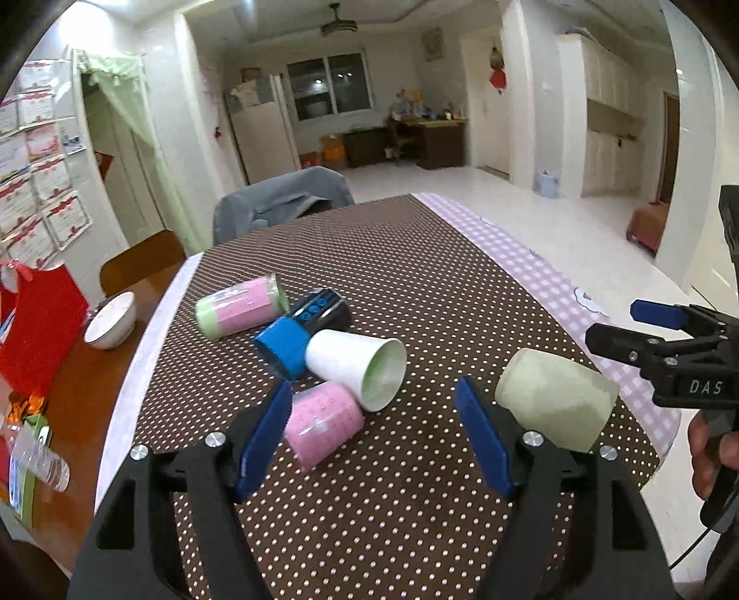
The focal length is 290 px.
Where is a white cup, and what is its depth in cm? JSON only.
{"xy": [358, 367], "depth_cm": 24.4}
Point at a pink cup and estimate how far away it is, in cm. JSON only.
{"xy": [324, 423], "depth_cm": 21.9}
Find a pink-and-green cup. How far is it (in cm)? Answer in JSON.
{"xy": [240, 307], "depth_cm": 36.1}
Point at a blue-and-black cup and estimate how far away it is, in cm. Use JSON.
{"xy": [303, 335], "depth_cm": 29.5}
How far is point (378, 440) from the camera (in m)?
0.249
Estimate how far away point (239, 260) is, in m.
0.596
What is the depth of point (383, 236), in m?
0.560
